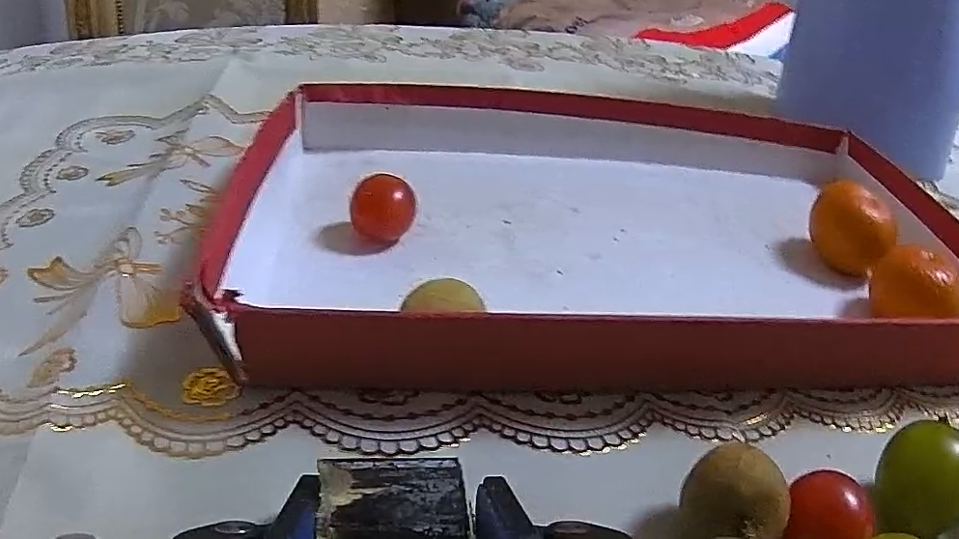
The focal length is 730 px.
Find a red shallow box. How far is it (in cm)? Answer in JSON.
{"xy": [631, 241], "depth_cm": 29.3}
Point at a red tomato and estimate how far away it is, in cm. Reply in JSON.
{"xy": [830, 524], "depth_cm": 15.0}
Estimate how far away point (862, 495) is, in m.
0.15
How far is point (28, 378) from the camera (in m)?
0.21
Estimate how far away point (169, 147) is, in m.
0.37
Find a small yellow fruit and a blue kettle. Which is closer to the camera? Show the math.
Small yellow fruit: at (454, 290), depth ≈ 21.4 cm
Blue kettle: at (888, 49), depth ≈ 37.9 cm
Comparison: 21.4 < 37.9
Closer: small yellow fruit
